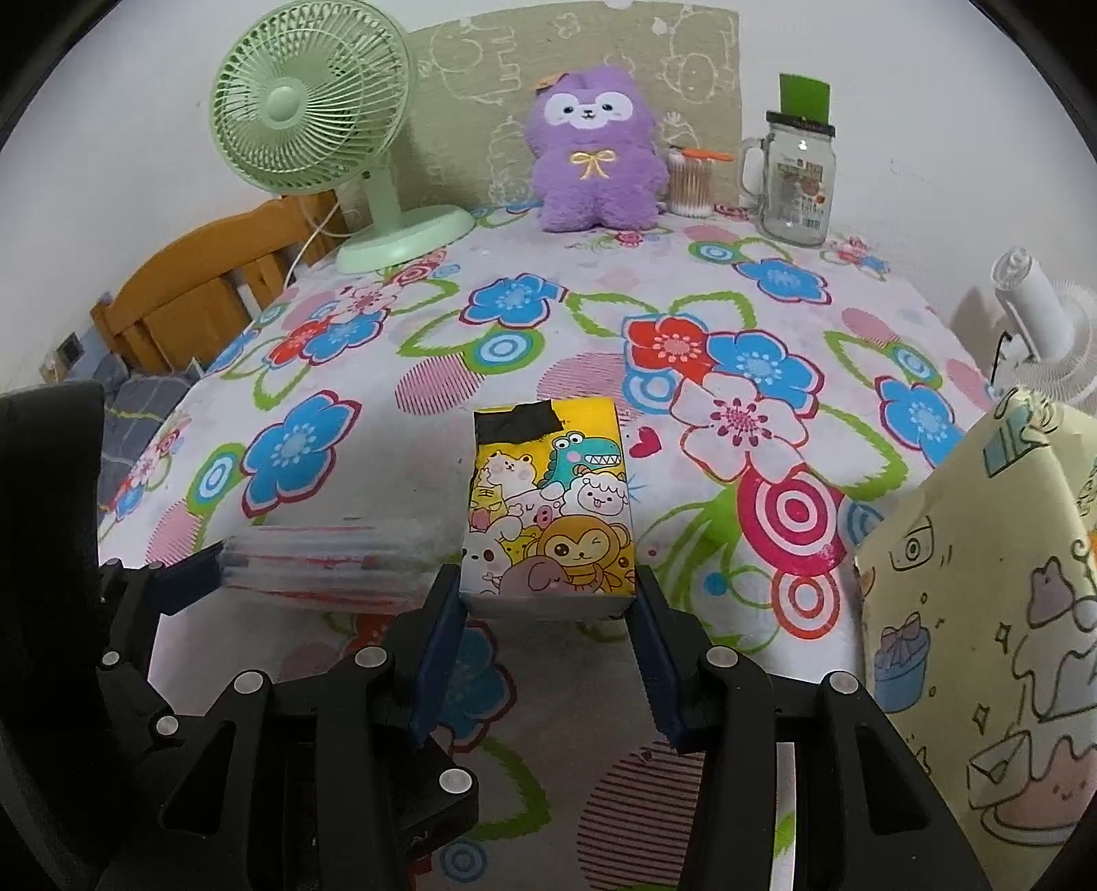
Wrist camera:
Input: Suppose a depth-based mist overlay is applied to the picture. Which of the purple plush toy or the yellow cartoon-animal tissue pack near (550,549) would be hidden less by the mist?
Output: the yellow cartoon-animal tissue pack
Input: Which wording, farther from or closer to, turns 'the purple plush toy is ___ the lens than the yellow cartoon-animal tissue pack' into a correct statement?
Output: farther from
